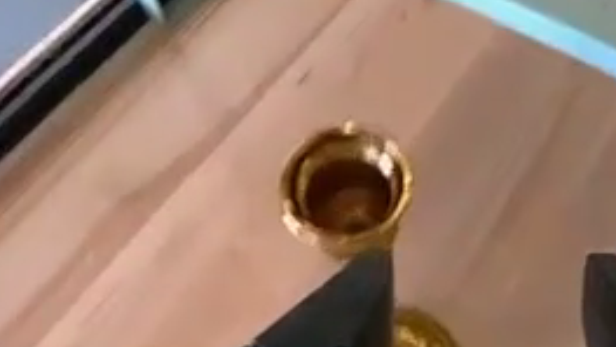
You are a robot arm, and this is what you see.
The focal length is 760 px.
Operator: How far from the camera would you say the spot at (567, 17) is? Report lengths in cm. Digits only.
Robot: 25.5
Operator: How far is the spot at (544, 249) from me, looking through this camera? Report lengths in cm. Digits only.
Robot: 37.4
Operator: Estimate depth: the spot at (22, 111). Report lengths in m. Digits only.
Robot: 0.447
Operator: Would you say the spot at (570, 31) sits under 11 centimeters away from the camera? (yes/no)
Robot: no
